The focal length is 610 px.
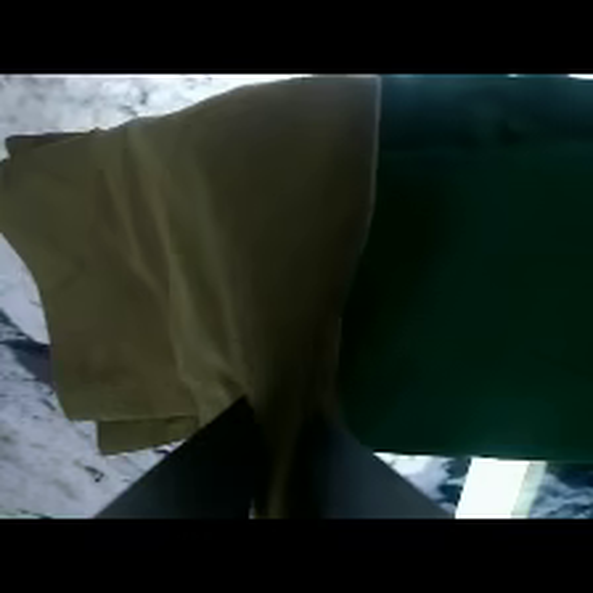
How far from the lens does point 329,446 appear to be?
0.129m

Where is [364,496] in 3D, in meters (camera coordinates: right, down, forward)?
(0.019, 0.029, 0.107)

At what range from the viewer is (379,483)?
0.111 meters

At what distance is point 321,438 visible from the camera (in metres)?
0.134

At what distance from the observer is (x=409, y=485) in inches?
4.35

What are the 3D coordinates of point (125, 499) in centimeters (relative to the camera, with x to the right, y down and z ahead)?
(-2.3, 2.9, 10.5)

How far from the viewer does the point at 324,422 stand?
14.5 cm

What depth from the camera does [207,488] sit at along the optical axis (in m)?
0.110

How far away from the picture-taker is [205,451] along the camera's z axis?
0.125m

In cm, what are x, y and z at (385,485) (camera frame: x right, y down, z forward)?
(2.3, 2.8, 11.0)

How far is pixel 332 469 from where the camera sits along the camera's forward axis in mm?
119

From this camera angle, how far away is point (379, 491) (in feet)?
0.355
